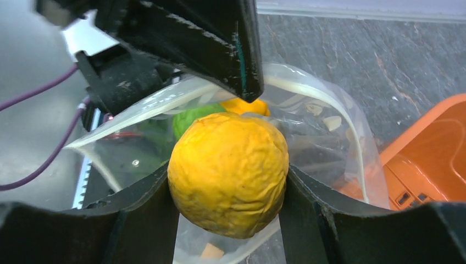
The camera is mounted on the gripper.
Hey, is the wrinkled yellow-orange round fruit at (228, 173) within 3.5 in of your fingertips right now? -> yes
